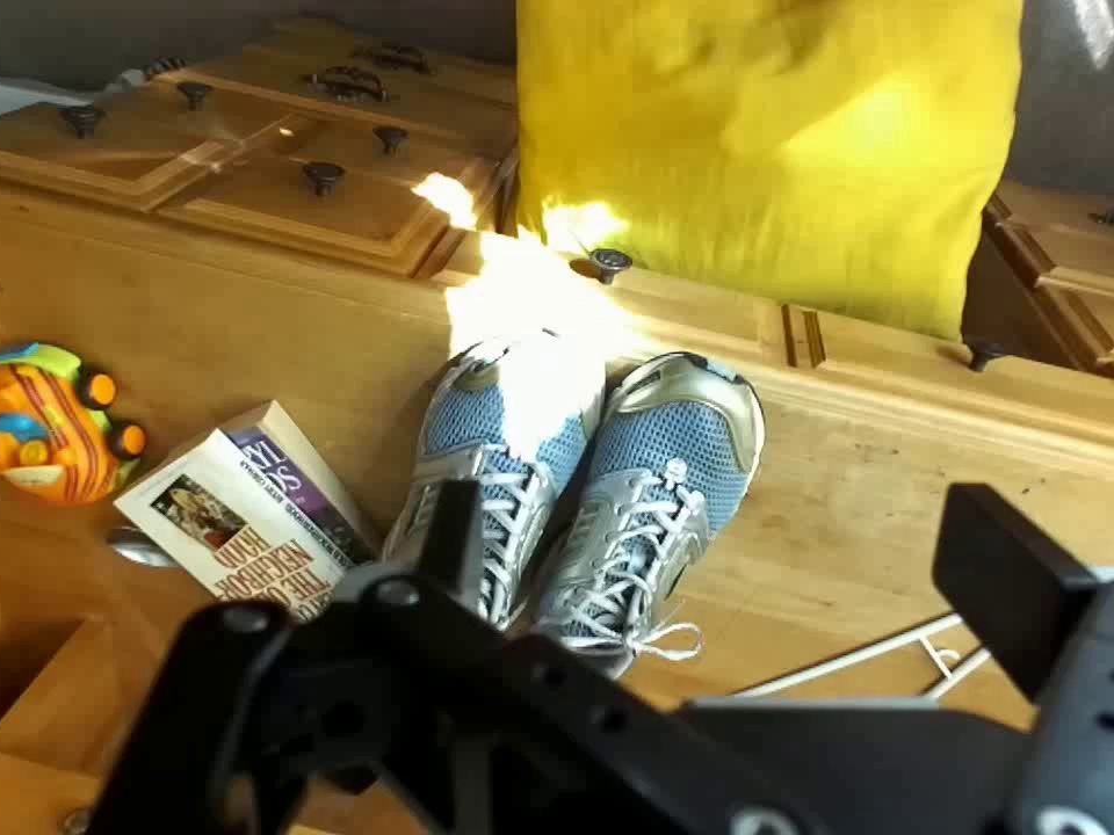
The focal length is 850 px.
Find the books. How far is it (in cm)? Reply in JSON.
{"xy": [250, 512], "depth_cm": 59.7}
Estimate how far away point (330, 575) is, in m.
0.62
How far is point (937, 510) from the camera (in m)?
0.56
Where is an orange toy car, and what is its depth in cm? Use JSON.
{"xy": [45, 423], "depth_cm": 57.9}
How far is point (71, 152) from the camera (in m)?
0.61
